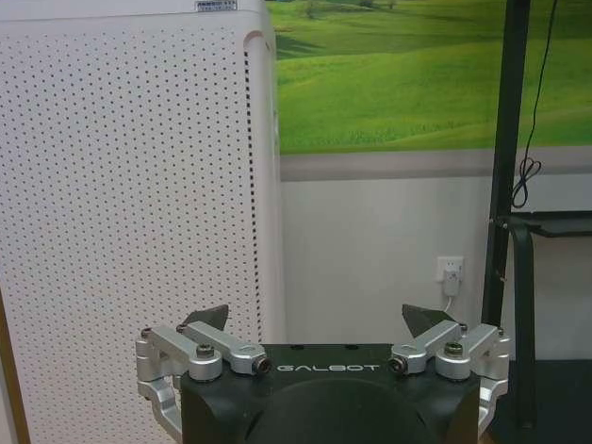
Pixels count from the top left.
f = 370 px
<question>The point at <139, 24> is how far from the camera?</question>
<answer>The point at <139, 24> is at a depth of 24.8 inches.</answer>
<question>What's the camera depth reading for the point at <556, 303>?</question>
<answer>Relative to the camera, the point at <556, 303> sits at a depth of 47.9 inches.</answer>
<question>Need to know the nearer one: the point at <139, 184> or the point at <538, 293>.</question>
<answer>Checking the point at <139, 184> against the point at <538, 293>, the one with less depth is the point at <139, 184>.</answer>
